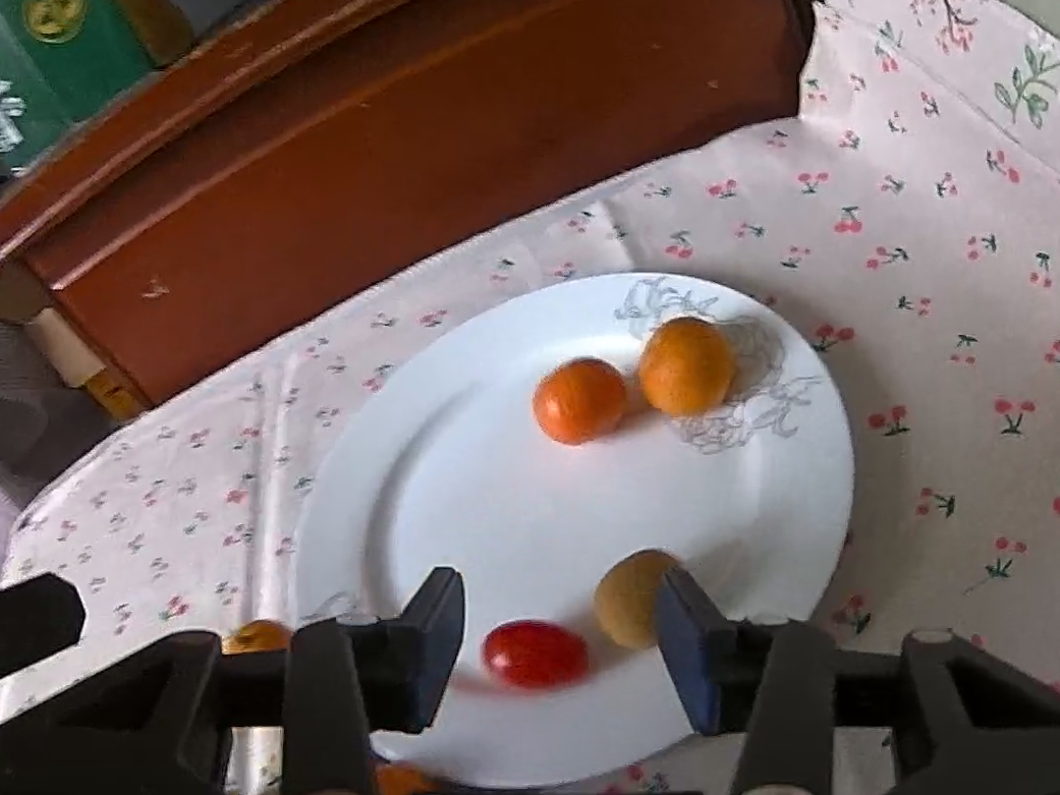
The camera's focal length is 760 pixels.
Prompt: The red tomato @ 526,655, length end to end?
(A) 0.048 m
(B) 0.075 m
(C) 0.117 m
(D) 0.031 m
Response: (D)

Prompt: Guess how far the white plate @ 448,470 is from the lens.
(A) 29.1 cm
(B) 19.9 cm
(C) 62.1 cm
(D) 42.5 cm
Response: (A)

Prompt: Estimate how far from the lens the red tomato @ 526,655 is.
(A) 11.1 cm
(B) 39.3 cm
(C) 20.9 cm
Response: (C)

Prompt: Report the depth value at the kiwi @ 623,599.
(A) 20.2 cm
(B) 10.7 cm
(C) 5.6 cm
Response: (A)

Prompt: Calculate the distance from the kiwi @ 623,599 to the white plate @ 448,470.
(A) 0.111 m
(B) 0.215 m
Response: (A)

